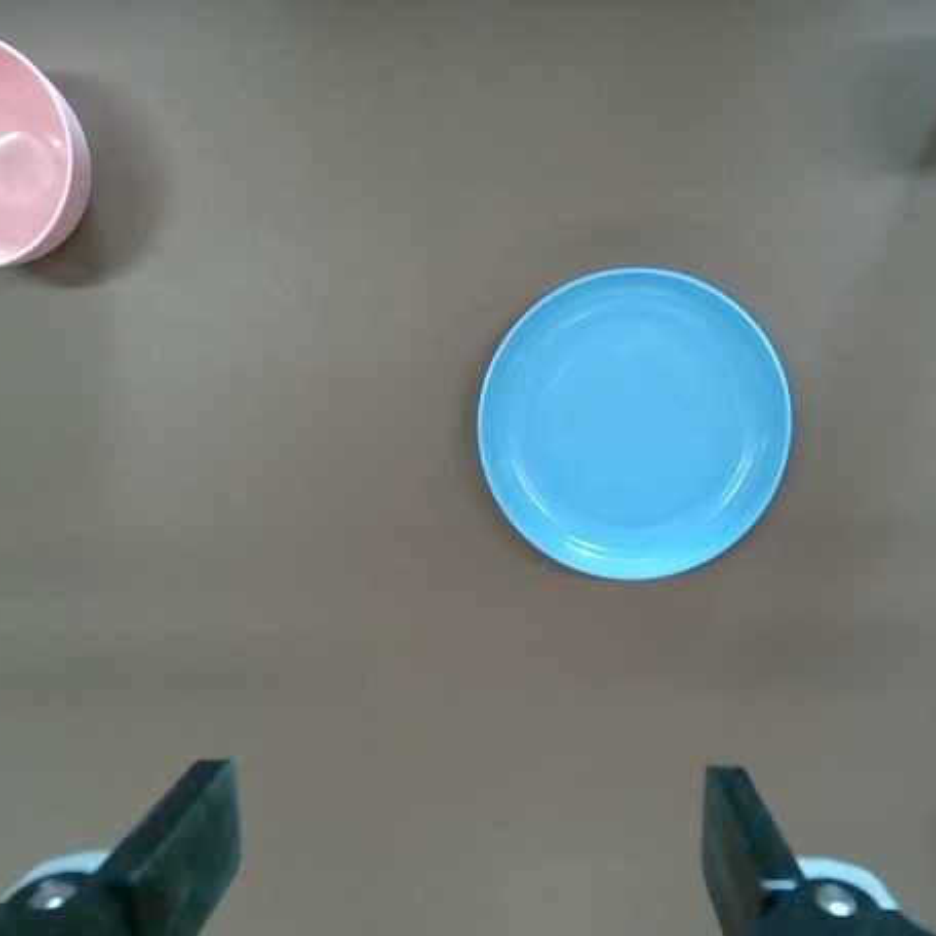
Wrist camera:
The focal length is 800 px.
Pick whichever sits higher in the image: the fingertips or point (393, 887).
The fingertips

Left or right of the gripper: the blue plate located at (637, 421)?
Right

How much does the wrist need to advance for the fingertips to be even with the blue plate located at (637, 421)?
About 37.1 centimetres

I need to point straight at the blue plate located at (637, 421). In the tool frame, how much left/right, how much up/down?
Right: 8.5 centimetres, up: 6.6 centimetres

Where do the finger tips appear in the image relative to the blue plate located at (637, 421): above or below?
Below

